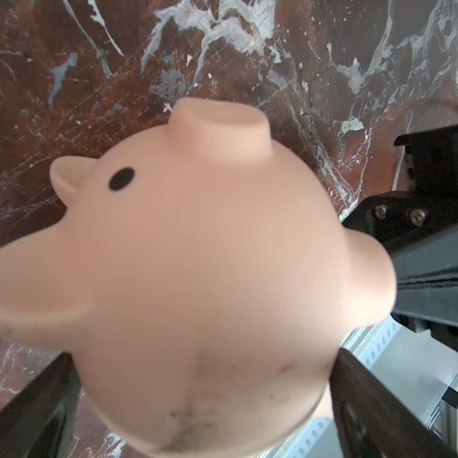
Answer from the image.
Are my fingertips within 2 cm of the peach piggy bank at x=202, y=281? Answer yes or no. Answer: no
